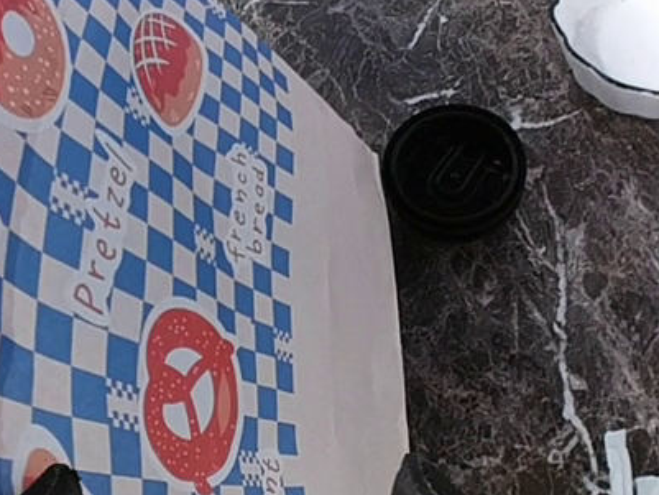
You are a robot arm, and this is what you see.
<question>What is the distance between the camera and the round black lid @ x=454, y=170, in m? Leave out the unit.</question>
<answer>0.347</answer>
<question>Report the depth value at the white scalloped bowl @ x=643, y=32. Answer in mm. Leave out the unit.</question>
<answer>360</answer>
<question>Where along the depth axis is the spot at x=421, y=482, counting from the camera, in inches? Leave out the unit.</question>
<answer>3.6</answer>
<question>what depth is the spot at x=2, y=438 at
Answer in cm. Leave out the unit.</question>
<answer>8.5</answer>
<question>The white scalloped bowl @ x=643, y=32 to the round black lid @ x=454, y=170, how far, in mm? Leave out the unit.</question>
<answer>194</answer>
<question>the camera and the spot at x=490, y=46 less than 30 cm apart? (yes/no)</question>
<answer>no</answer>
